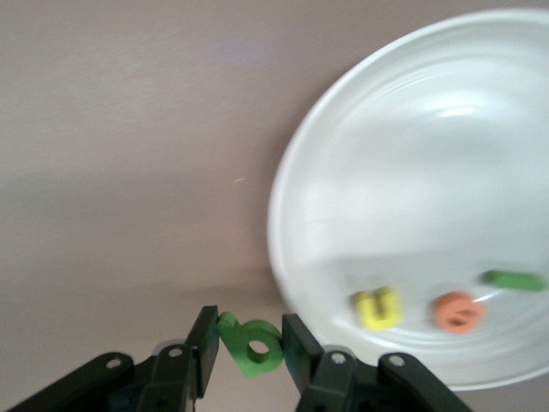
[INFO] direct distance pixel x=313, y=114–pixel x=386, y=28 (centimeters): 6.2
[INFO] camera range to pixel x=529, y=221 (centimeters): 18.4
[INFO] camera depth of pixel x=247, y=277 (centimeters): 21.0
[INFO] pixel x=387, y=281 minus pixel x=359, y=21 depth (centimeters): 3.5
